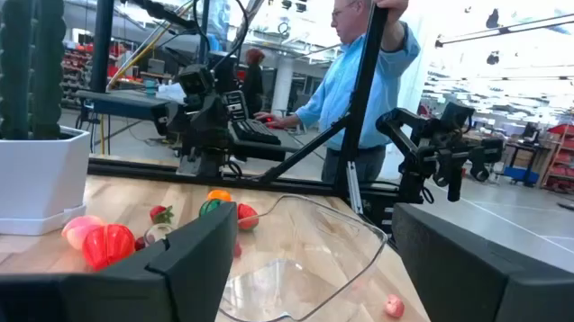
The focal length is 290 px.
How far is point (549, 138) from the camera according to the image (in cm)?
384.9

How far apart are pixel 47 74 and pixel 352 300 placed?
1.672ft

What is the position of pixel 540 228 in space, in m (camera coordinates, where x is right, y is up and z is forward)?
(2.460, -0.661, 2.774)

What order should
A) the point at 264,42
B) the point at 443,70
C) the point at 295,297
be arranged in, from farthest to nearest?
the point at 443,70 > the point at 264,42 > the point at 295,297

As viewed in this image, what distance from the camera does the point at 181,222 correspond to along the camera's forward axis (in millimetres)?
436

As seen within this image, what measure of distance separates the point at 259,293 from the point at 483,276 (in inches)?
12.05

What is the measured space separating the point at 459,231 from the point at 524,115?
499.5 centimetres

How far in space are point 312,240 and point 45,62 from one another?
18.03 inches

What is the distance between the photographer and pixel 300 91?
3882 millimetres

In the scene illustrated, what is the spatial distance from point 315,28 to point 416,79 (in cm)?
137.1

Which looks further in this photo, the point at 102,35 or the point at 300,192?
the point at 102,35

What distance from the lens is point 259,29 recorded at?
360.9cm

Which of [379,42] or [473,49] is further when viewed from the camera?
[473,49]

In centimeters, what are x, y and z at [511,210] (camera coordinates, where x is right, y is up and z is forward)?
(245.6, -53.8, 313.3)

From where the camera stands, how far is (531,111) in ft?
12.639

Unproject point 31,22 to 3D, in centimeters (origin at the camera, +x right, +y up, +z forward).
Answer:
(-32.6, 17.6, 37.3)

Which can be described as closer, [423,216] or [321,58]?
[423,216]

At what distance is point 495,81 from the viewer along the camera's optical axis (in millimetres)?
3884

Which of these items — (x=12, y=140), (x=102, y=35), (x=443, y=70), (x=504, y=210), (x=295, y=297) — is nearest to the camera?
(x=295, y=297)

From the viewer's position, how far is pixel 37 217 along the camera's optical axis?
387mm

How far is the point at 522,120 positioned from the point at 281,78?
10.886ft

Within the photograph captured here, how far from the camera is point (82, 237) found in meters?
0.342

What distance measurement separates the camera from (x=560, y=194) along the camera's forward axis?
3930 millimetres
